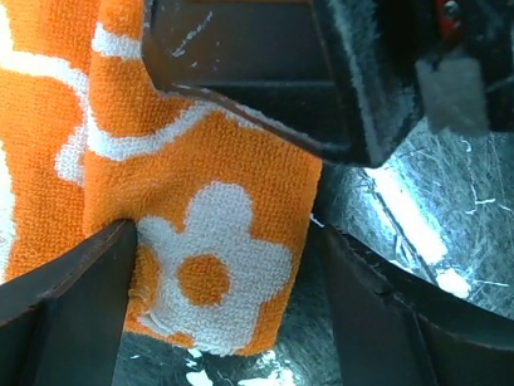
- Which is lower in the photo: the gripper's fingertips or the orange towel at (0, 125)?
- the gripper's fingertips
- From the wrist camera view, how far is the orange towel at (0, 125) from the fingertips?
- 3.0 inches
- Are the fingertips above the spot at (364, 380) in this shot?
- yes
